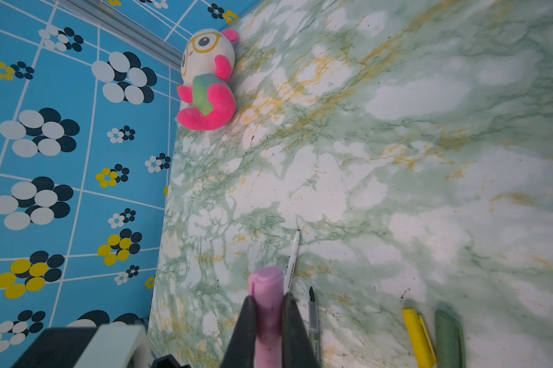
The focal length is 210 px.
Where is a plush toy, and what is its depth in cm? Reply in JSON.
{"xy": [208, 60], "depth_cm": 38.5}
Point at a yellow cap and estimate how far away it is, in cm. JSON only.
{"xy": [416, 327], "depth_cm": 17.9}
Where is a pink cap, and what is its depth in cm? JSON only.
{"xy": [265, 282], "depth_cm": 8.7}
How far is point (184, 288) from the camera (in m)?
0.45
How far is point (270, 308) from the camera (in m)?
0.09
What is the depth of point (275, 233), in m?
0.30
